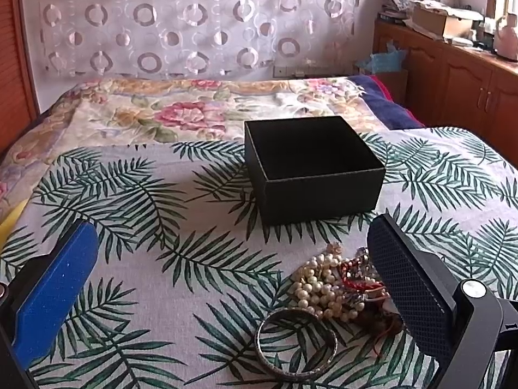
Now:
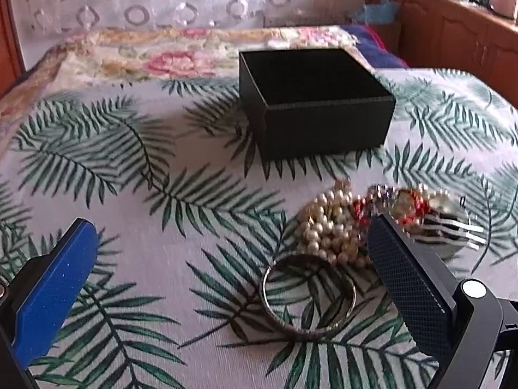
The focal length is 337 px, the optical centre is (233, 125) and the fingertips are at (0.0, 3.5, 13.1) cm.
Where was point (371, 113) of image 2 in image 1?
[362, 182]
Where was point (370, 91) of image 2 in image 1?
[362, 162]
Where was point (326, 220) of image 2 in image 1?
[316, 281]
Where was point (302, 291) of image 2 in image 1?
[291, 340]
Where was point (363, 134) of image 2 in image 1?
[355, 201]
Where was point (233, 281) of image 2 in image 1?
[233, 331]
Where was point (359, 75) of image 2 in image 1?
[353, 145]
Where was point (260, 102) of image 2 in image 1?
[262, 175]
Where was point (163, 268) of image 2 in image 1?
[173, 318]
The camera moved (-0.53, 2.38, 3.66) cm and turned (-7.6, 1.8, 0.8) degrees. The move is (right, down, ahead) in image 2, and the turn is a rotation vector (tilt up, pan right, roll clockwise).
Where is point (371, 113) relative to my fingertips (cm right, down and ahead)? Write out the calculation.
Same point in image 1: (362, 182)
Lens distortion: too large to triangulate
Depth by eye ~ 28.2 cm
Right of the camera ~ 12.3 cm
Down from the camera ~ -1.1 cm
Offset = (right, down, depth) - fingertips = (12.3, -1.1, 28.2) - (0.0, 3.5, 13.1) = (12.3, -4.6, 15.1) cm
Between the fingers? no
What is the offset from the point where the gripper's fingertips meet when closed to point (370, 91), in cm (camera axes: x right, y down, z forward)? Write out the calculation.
Same point in image 1: (362, 162)
Lens distortion: too large to triangulate
Depth by eye ~ 32.1 cm
Right of the camera ~ 13.9 cm
Down from the camera ~ -3.4 cm
Offset = (right, down, depth) - fingertips = (13.9, -3.4, 32.1) - (0.0, 3.5, 13.1) = (13.9, -6.9, 19.0) cm
Between the fingers? no
